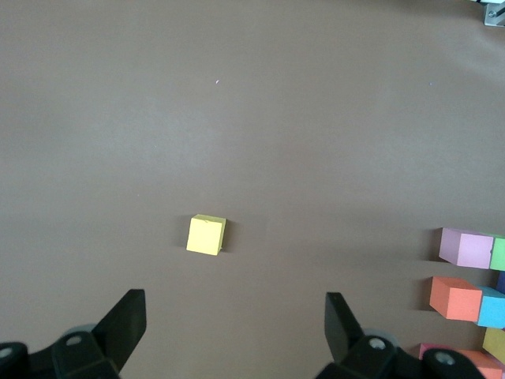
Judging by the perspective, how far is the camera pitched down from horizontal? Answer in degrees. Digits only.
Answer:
86
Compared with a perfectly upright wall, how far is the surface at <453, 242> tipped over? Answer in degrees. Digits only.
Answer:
3
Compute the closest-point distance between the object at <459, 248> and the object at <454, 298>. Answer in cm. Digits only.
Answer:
4
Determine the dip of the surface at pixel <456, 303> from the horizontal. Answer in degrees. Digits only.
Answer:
1
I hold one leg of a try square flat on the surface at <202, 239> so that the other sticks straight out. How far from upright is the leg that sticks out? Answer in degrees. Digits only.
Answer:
1
